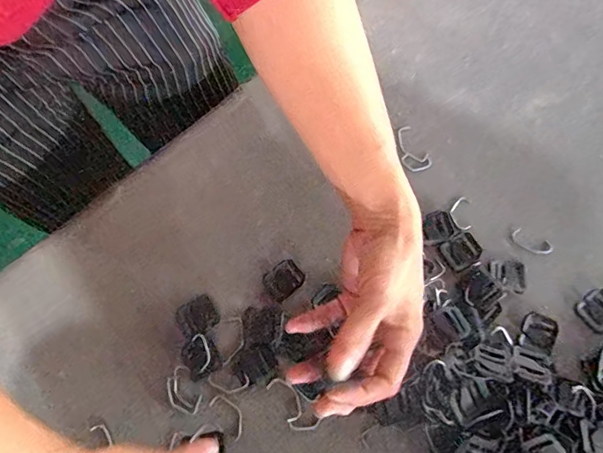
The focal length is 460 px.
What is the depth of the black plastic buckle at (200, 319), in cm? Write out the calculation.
Endpoints: (178, 328), (216, 306)
Actual size ≈ 3.9 cm
Apparent size = sqrt((216 - 178)^2 + (328 - 306)^2) = 44 px
Depth = focal length * actual size / apparent size = 460 * 3.9 / 44 = 40.8 cm
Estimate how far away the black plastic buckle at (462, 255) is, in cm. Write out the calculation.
Endpoints: (443, 261), (477, 241)
Actual size ≈ 3.6 cm
Apparent size = sqrt((477 - 443)^2 + (261 - 241)^2) = 39 px
Depth = focal length * actual size / apparent size = 460 * 3.6 / 39 = 42.5 cm
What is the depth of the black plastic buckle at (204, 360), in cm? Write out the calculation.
Endpoints: (191, 338), (210, 374)
Actual size ≈ 3.5 cm
Apparent size = sqrt((210 - 191)^2 + (374 - 338)^2) = 41 px
Depth = focal length * actual size / apparent size = 460 * 3.5 / 41 = 39.3 cm
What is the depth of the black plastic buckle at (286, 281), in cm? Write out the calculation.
Endpoints: (266, 294), (298, 266)
Actual size ≈ 3.9 cm
Apparent size = sqrt((298 - 266)^2 + (294 - 266)^2) = 43 px
Depth = focal length * actual size / apparent size = 460 * 3.9 / 43 = 41.7 cm
